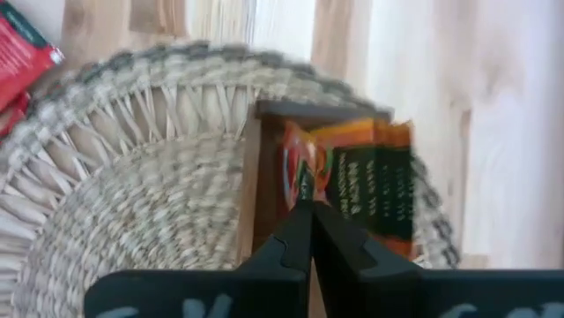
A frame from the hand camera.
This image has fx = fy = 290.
Q: Distance from the jaw tips to the red-orange tea sachet at column 357, row 180 along the approach axis (cm)?
A: ~3.0 cm
Q: Does the red-orange tea sachet at column 357, row 180 lie left or right of the jaws?
A: Right
